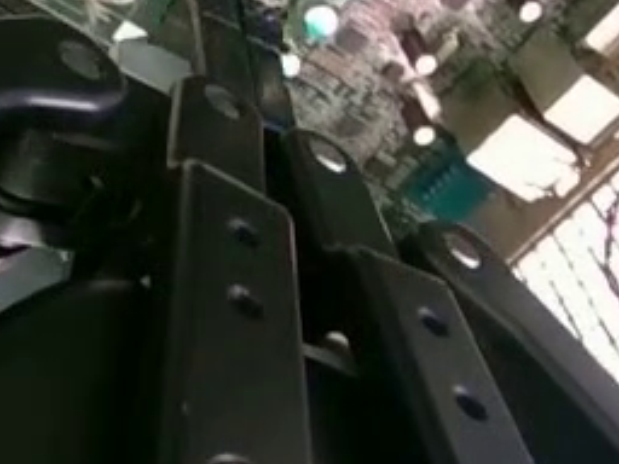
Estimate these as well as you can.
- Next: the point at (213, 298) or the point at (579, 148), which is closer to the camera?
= point at (213, 298)
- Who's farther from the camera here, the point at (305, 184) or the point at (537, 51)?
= point at (537, 51)
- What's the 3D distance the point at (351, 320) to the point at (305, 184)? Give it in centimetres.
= 2.3
